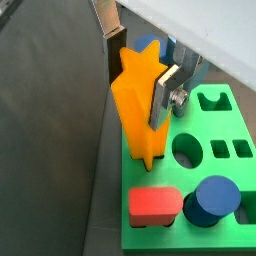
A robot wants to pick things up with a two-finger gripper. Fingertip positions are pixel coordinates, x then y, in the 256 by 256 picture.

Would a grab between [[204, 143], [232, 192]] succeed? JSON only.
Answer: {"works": false, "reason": "slips"}

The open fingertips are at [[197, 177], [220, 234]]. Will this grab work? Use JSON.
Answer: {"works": true}

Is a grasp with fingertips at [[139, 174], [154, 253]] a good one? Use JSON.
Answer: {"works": true}

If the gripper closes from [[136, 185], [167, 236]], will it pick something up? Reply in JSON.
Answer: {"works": true}

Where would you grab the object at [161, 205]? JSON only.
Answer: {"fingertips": [[147, 185], [157, 237]]}

